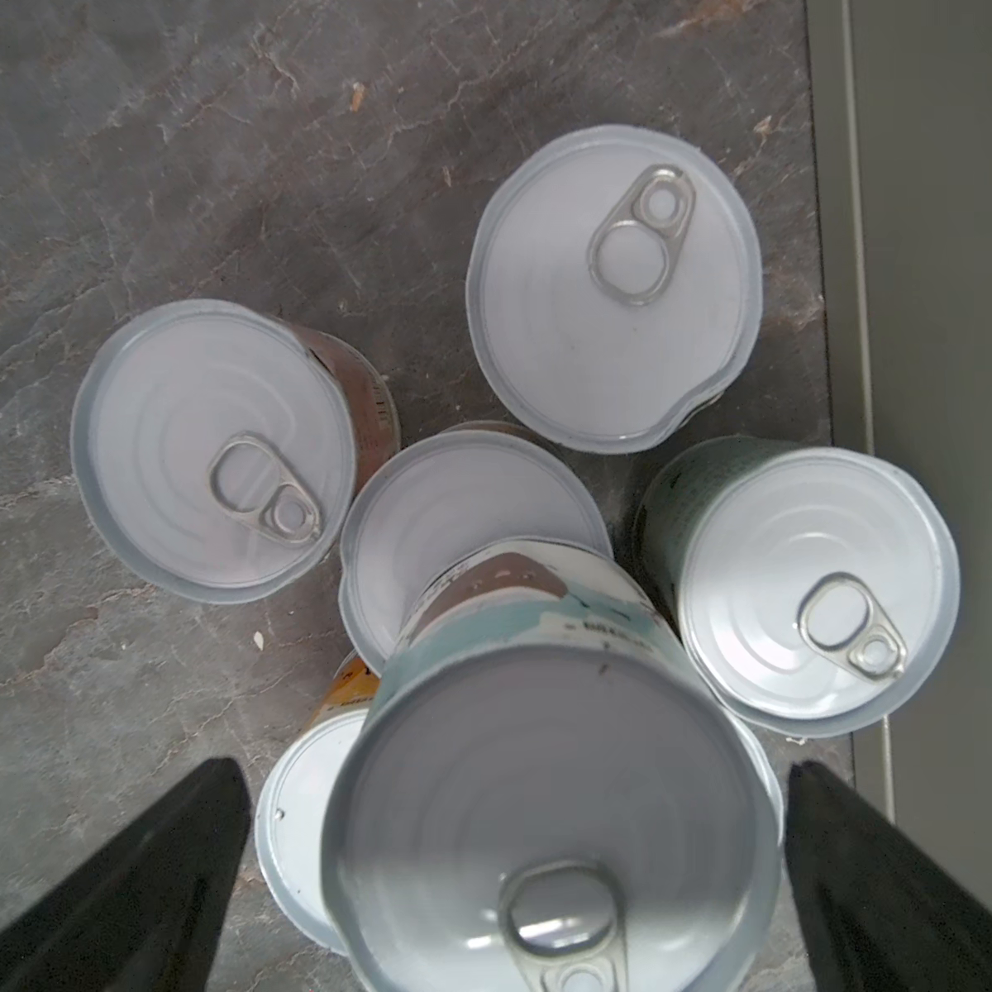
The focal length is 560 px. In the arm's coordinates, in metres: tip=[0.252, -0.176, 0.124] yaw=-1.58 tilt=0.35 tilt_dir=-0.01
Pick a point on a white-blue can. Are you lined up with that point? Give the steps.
White-blue can: pixel (550, 816)
Spot straight below the gripper: (503, 799)
Error right in the image: about 0.007 m
Error up in the image: about 0.007 m, ignoring height (the point only appears below the landing spot because of the viewpoint)
Image right, in the arm's axes = (cos(yaw), sin(yaw)) = (cos(-1.58), sin(-1.58)) = (-0.009, -1.000)
Image up, in the arm's axes = (-sin(yaw), cos(yaw)) = (1.000, -0.009)
Move = error right * image right + error up * image up = 0.007 * (-0.009, -1.000) + 0.007 * (1.000, -0.009) = (0.007, -0.007) m
Goal = tip + move = (0.252, -0.176) + (0.007, -0.007) = (0.259, -0.183) m
Distance to move = sqrt(0.007^2 + (-0.007)^2) = 0.010 m
Lined up (within 0.02 m)? 0.010 < 0.02, so yes
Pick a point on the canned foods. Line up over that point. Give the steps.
Canned foods: pixel (614, 291)
Spot straight below the gripper: (503, 799)
Error right in the image: about 0.029 m
Error up in the image: about 0.089 m
Image right, in the arm's axes = (cos(yaw), sin(yaw)) = (cos(-1.58), sin(-1.58)) = (-0.009, -1.000)
Image up, in the arm's axes = (-sin(yaw), cos(yaw)) = (1.000, -0.009)
Move = error right * image right + error up * image up = 0.029 * (-0.009, -1.000) + 0.089 * (1.000, -0.009) = (0.089, -0.030) m
Goal = tip + move = (0.252, -0.176) + (0.089, -0.030) = (0.341, -0.206) m
Distance to move = sqrt(0.089^2 + (-0.030)^2) = 0.094 m
Lined up to begin with (within 0.02 m)? 0.094 >= 0.02, so no
